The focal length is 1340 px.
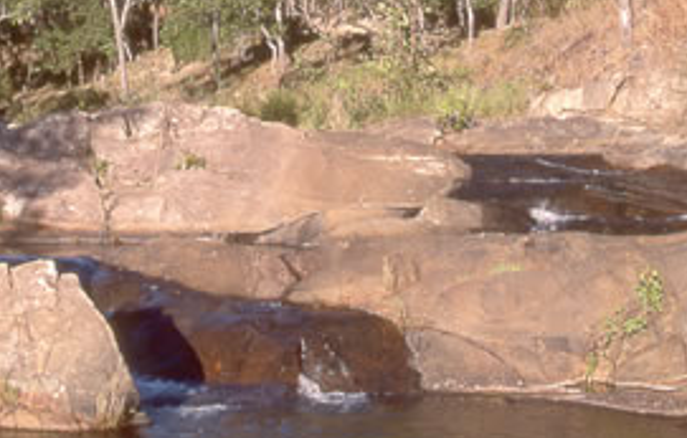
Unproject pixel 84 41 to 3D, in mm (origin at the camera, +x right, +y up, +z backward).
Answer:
(-7872, 5400, -40878)

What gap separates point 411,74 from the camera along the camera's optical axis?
1126 inches

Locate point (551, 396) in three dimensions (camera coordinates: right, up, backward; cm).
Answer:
(200, -171, -1293)

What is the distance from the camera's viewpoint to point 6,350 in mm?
12182

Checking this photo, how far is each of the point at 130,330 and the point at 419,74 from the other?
15.0m

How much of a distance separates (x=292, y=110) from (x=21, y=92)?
16546 mm

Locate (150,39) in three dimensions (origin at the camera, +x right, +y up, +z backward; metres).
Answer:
(-6.74, 6.29, -46.94)

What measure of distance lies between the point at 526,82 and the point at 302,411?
54.4 ft

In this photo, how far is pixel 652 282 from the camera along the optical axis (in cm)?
1355

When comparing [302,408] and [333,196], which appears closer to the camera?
[302,408]

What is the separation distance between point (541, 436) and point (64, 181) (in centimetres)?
1151

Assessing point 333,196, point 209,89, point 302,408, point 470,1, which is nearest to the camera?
point 302,408

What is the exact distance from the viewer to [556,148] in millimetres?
24272

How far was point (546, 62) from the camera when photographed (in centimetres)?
2901

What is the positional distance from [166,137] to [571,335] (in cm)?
978

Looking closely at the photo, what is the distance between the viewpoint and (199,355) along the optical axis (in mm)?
14152

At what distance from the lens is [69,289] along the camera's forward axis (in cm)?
1250

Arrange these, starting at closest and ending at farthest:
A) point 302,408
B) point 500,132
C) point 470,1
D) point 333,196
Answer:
point 302,408 < point 333,196 < point 500,132 < point 470,1

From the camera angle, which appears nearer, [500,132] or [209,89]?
[500,132]

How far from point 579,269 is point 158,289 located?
4887 millimetres

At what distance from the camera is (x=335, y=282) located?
14975mm

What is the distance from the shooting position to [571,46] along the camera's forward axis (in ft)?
94.9

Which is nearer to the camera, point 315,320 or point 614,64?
point 315,320
